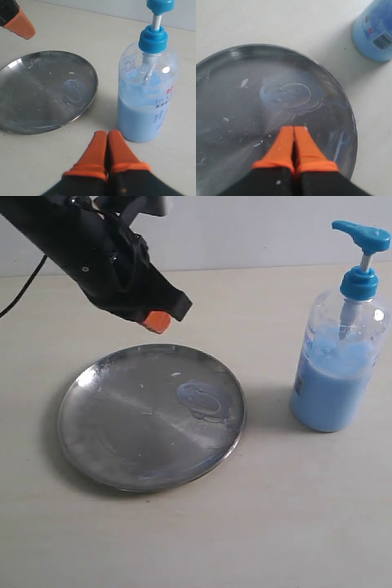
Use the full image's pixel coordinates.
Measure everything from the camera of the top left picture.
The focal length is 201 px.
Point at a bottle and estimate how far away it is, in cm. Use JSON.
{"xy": [146, 98], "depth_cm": 28.5}
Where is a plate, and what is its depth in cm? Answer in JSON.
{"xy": [36, 92], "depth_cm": 47.5}
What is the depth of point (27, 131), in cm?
40.0
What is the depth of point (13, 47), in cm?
59.5
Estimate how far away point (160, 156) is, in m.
0.370
